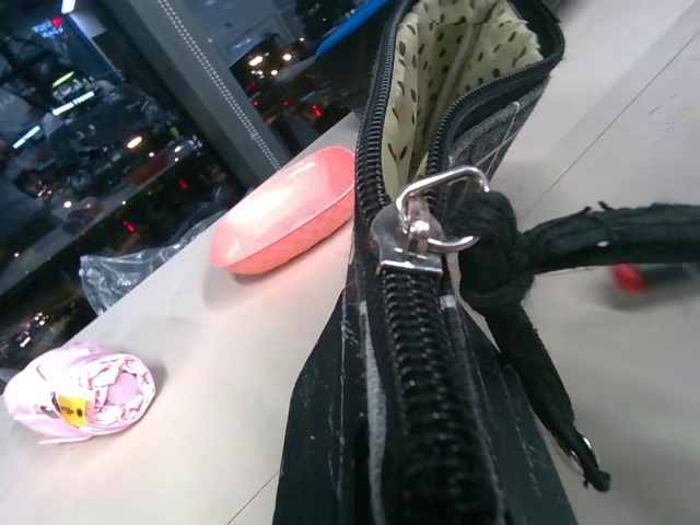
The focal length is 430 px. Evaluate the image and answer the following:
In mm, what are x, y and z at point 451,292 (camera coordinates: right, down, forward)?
(15, 4, 65)

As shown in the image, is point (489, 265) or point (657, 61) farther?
point (657, 61)

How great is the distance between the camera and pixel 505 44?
142 millimetres

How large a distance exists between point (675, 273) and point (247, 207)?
0.367 m

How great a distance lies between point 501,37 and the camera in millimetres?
143

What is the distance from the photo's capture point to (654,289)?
0.166 meters

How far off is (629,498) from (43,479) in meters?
0.378

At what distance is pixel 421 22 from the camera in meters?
0.137

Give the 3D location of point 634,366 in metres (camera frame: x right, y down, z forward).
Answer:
(0.098, 0.034, 0.147)

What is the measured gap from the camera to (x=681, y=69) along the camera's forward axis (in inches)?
10.91

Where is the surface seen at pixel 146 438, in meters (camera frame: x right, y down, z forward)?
(-0.137, 0.115, 0.288)

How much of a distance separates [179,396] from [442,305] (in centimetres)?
29.2

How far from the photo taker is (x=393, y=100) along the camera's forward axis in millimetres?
105

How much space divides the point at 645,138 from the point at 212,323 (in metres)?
0.340

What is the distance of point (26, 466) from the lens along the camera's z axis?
34.8cm

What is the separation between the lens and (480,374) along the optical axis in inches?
2.54

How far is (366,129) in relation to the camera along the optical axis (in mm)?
94

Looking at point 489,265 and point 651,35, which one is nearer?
point 489,265

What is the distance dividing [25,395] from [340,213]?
267 millimetres

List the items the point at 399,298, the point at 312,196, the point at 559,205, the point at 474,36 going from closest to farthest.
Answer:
the point at 399,298 → the point at 474,36 → the point at 559,205 → the point at 312,196

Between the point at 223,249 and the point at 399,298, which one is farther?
the point at 223,249

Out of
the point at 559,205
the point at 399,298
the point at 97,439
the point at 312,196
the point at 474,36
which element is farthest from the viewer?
the point at 312,196

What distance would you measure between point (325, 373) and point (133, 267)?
2.806 feet
